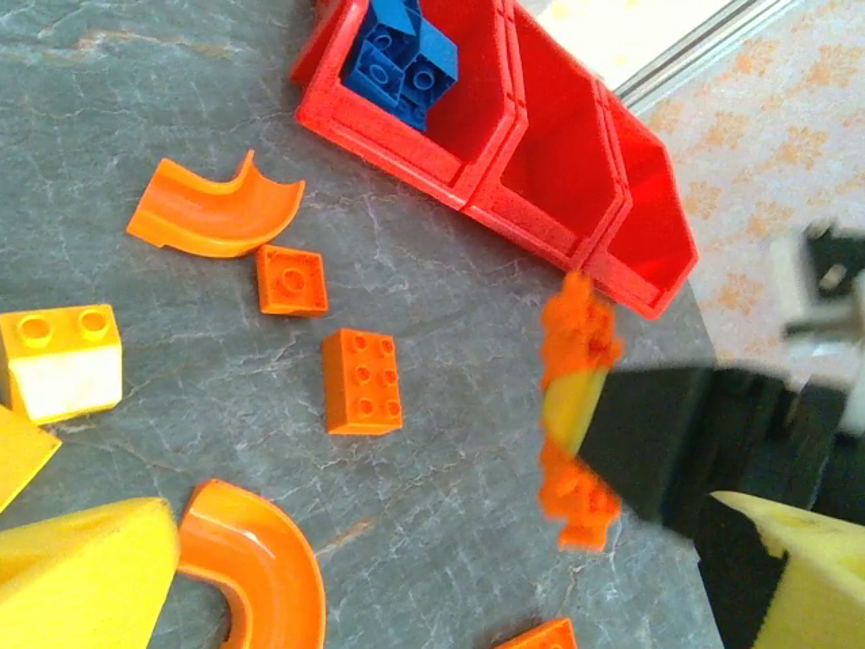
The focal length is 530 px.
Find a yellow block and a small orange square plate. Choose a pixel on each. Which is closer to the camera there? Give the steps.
Yellow block: at (61, 358), depth ≈ 16.8 cm
Small orange square plate: at (291, 281), depth ≈ 26.3 cm
Depths: 16.8 < 26.3
Answer: yellow block
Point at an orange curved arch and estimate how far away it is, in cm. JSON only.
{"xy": [216, 210], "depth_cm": 24.4}
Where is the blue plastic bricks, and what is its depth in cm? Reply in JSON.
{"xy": [399, 54], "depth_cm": 33.3}
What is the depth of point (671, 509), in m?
0.17
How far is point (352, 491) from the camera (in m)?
0.25
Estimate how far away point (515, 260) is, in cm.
41.8
